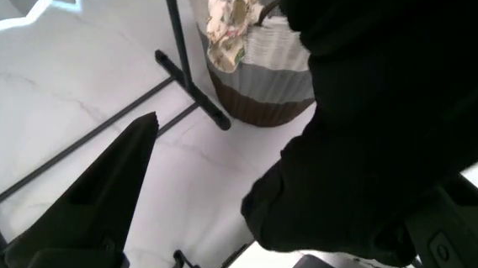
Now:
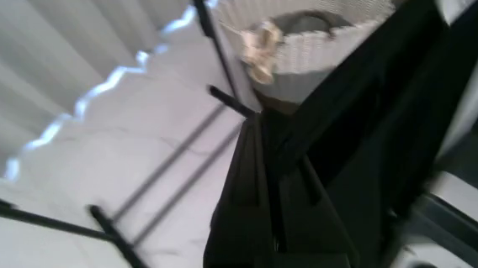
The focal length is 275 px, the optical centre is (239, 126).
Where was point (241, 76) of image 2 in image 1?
[197, 48]
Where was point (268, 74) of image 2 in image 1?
[231, 60]
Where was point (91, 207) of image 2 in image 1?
out of view
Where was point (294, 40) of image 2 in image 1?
[275, 25]
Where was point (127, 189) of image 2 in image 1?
[19, 164]
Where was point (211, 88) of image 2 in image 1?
[162, 56]
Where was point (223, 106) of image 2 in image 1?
[170, 79]
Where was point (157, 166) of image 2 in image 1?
[68, 142]
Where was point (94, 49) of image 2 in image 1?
out of view
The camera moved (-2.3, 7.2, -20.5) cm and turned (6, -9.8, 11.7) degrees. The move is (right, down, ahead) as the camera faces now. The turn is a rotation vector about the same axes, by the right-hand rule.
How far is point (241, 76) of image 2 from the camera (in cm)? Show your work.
Same point in image 1: (197, 48)
Lens distortion: small
Without the rotation = (197, 48) rotated by (-6, 9.8, -11.7) degrees = (233, 84)
Shift in x = 233 - 241 = -8 px, too small to triangulate
Depth ≈ 129.9 cm
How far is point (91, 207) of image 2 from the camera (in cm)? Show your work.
Same point in image 1: out of view, so can't triangulate
Depth ≈ 107.0 cm
